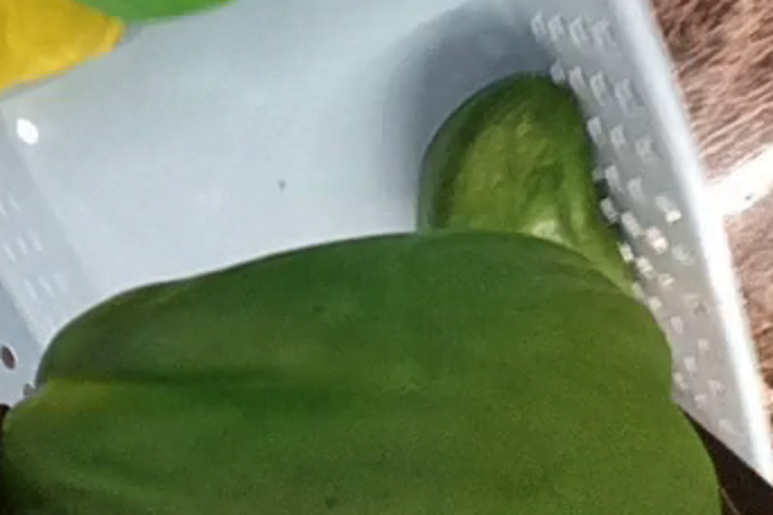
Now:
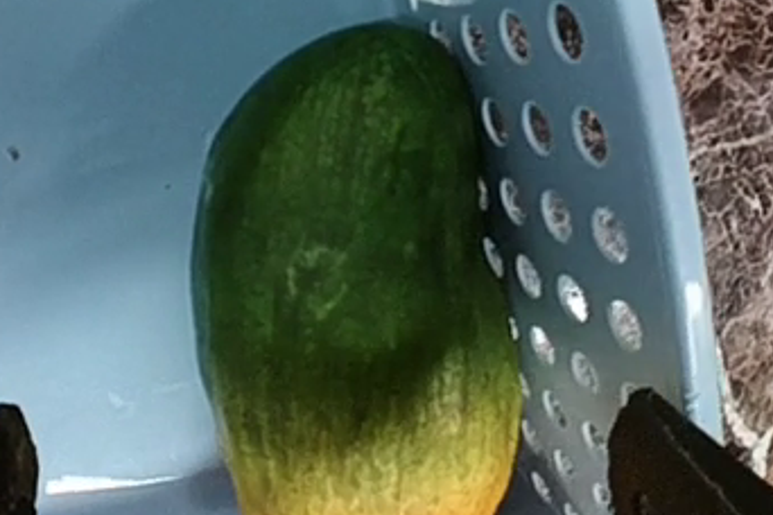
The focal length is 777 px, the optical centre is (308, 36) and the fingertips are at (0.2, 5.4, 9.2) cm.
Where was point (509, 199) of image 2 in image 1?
[615, 177]
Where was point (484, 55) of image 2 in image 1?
[586, 94]
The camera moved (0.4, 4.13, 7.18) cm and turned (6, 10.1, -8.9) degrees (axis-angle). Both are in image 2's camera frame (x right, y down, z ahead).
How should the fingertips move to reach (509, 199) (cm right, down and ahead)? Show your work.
In image 1: (615, 177)
Lens distortion: too large to triangulate
Depth by eye: about 13.6 cm
Right of the camera: about 3.7 cm
Down from the camera: about 3.0 cm
From the fingertips = (right, down, depth) - fingertips = (3.7, 3.0, 13.6) - (0.2, 5.4, 9.2) = (3.5, -2.4, 4.4) cm
Is that point where the fingertips would close? no
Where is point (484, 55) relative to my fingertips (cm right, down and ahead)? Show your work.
In image 1: (586, 94)
Lens distortion: small
Without the rotation = (586, 94) rotated by (-6, -10.1, 8.9) degrees = (425, 203)
Disparity in y = 203 - 55 = 148 px
Pixels from centre = 203 - 36 = 167 px
Depth = (focal length * move down - pixels from centre * move ahead) / disparity = (777 * 4.13 - 167 * 7.18) / 148 = (3209.01 - 1199.06) / 148 = 2009.95 / 148 = 13.6 cm
Right of the camera = (x - centre x) * depth / focal length = (484 - 308) * 13.6 / 777 = 3.1 cm
Down from the camera = (y - centre y) * depth / focal length = (55 - 36) * 13.6 / 777 = 0.3 cm
From the fingertips = (right, down, depth) - fingertips = (3.1, 0.3, 13.6) - (0.2, 5.4, 9.2) = (2.9, -5.1, 4.4) cm
Is that point where the fingertips would close? no
